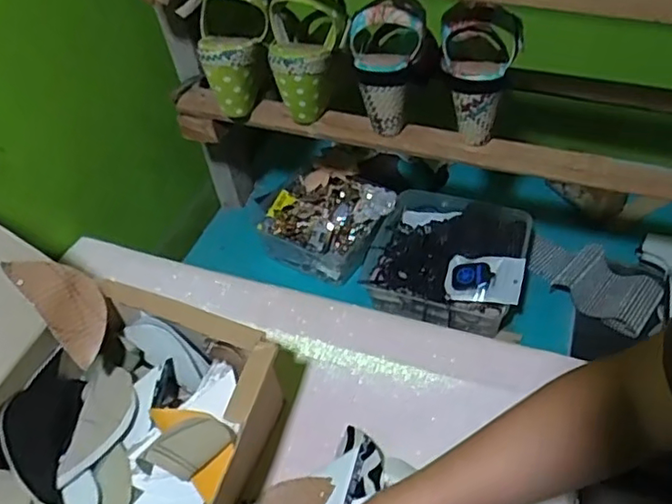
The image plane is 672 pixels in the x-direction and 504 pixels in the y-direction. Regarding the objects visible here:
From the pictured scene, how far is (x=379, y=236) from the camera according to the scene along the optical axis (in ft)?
2.727

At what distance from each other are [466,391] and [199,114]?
455mm

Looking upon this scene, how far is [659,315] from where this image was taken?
74.0 centimetres

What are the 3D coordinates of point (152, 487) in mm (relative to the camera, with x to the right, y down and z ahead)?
(-153, 198, 535)

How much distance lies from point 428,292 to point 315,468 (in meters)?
0.287

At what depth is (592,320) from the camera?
0.755 meters

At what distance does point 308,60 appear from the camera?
63.4 cm

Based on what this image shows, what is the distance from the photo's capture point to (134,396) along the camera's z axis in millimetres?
586

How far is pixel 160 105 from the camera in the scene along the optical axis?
85.4 cm

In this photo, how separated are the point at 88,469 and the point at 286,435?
6.70 inches

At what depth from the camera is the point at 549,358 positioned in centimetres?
58.9

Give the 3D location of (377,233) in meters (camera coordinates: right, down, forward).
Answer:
(0.059, -0.026, 0.828)

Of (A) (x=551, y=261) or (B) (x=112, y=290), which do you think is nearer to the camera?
(B) (x=112, y=290)

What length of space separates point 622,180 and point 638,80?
0.186 meters

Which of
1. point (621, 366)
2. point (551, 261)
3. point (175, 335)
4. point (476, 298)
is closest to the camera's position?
point (621, 366)

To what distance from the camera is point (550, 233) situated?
881 millimetres

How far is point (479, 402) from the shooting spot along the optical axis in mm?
576

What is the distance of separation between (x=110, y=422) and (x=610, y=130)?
756 mm

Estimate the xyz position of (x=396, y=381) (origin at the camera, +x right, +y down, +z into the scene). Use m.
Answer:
(0.061, 0.128, 0.595)

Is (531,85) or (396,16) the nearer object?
(396,16)

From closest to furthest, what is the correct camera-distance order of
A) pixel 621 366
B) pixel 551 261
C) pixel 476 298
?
pixel 621 366, pixel 476 298, pixel 551 261

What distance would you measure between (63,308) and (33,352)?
0.043 meters

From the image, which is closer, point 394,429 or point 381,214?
point 394,429
